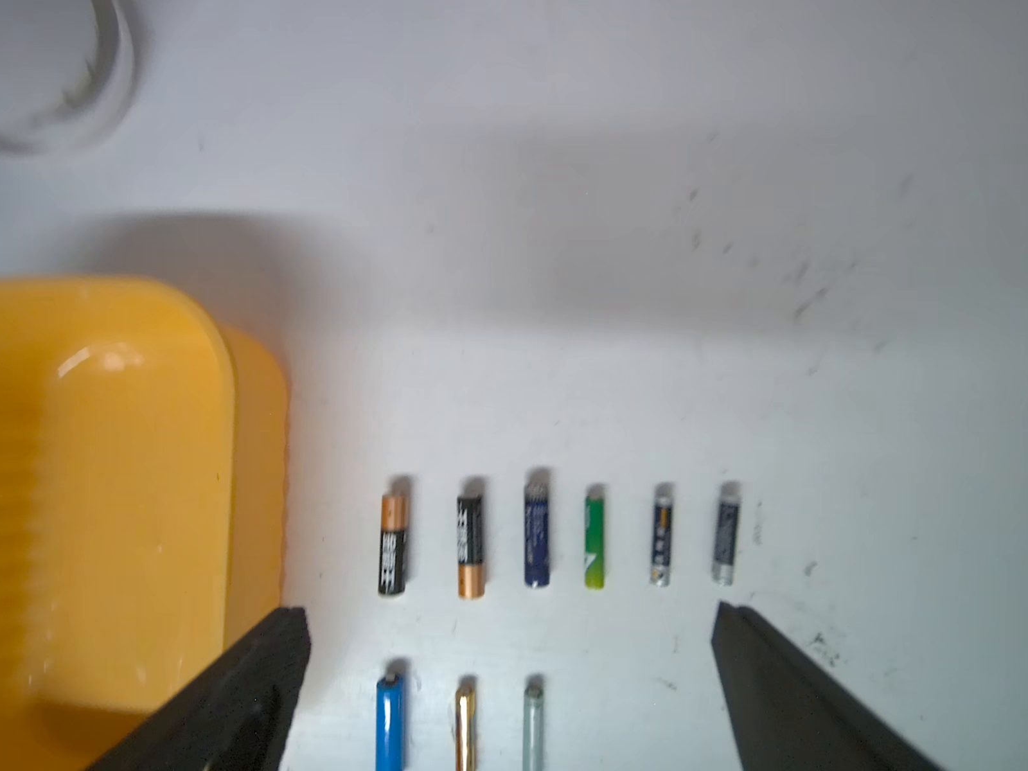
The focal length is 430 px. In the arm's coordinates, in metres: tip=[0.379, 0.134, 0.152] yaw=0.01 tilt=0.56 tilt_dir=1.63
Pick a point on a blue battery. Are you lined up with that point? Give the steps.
Blue battery: at (534, 493)
Spot straight below the gripper: (515, 511)
Gap right in the image ≈ 0.009 m
Gap up in the image ≈ 0.011 m
Image right, in the arm's axes = (cos(yaw), sin(yaw)) = (cos(0.01), sin(0.01)) = (1.000, 0.010)
Image up, in the arm's axes = (-sin(yaw), cos(yaw)) = (-0.010, 1.000)
Move = gap right · image right + gap up · image up = 0.009 · (1.000, 0.010) + 0.011 · (-0.010, 1.000) = (0.009, 0.011) m
New position = tip + move = (0.379, 0.134) + (0.009, 0.011) = (0.388, 0.145) m
Distance to move = √(0.009² + 0.011²) = 0.014 m
Lined up (within 0.02 m)? 0.014 < 0.02, so yes
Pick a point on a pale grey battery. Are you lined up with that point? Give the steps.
Pale grey battery: at (534, 697)
Spot straight below the gripper: (515, 511)
Gap right in the image ≈ 0.010 m
Gap up in the image ≈ -0.086 m
Image right, in the arm's axes = (cos(yaw), sin(yaw)) = (cos(0.01), sin(0.01)) = (1.000, 0.010)
Image up, in the arm's axes = (-sin(yaw), cos(yaw)) = (-0.010, 1.000)
Move = gap right · image right + gap up · image up = 0.010 · (1.000, 0.010) + (-0.086) · (-0.010, 1.000) = (0.011, -0.086) m
New position = tip + move = (0.379, 0.134) + (0.011, -0.086) = (0.390, 0.048) m
Distance to move = √(0.011² + (-0.086)²) = 0.087 m
Lined up (within 0.02 m)? 0.087 ≥ 0.02, so no
